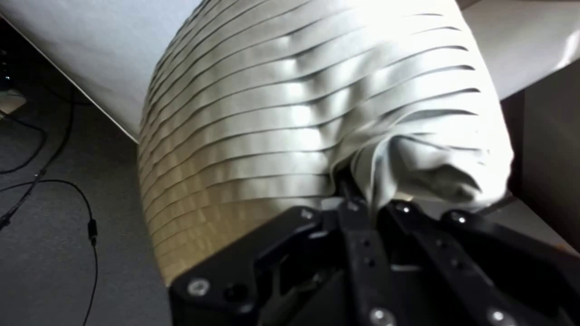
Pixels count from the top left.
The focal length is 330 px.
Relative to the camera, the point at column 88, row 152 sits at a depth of 108.2 centimeters.
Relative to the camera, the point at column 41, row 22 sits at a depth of 46.6 centimeters.
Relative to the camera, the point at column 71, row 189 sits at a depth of 113.6 centimeters.
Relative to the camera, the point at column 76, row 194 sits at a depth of 115.5 centimeters.
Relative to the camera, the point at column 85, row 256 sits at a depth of 131.4 centimeters.
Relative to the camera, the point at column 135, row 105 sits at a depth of 57.4 centimeters.
